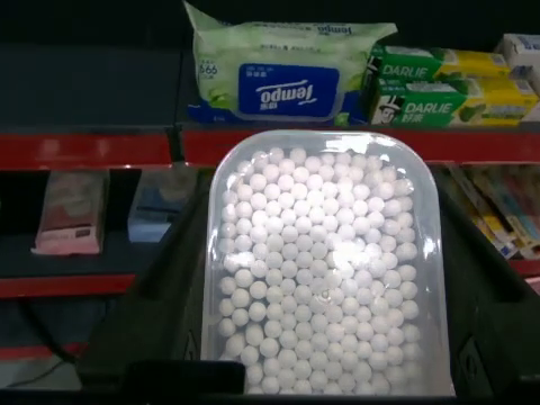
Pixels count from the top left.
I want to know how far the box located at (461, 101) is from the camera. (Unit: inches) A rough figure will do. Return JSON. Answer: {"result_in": 16}
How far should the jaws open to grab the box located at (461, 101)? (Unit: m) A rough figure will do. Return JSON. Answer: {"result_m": 0.05}
